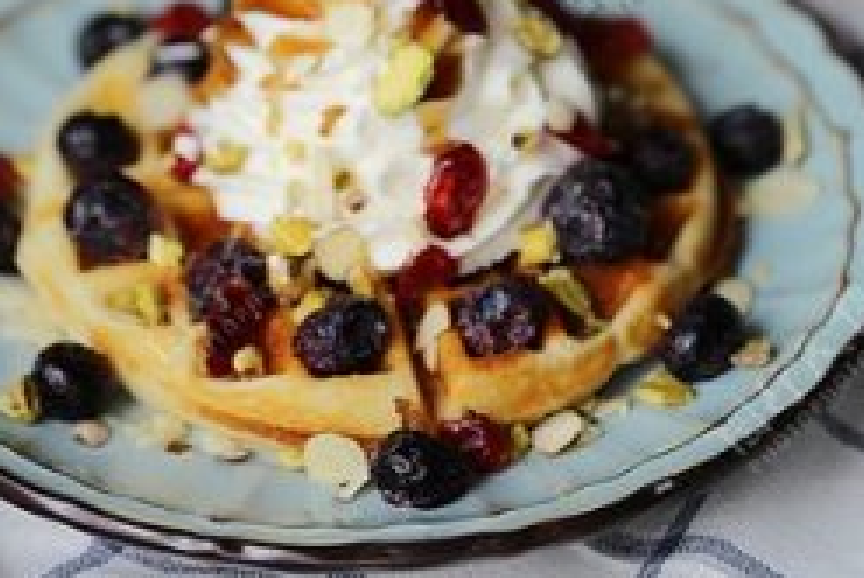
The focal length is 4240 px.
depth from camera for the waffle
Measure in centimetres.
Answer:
84.5
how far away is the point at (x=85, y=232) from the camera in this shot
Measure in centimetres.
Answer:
86.1
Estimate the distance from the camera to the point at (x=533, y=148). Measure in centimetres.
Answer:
86.2
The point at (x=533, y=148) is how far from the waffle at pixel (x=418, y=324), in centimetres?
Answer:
4.4
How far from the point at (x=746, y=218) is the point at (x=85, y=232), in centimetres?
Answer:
13.9
